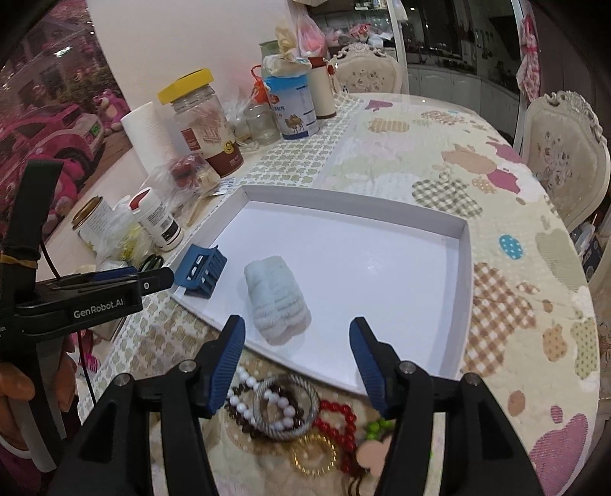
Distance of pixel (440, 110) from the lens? 20.8 inches
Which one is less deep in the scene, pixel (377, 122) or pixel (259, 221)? pixel (259, 221)
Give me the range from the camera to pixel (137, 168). 16.1 inches
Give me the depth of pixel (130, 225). 13.3 inches
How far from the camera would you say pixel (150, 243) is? 13.9 inches
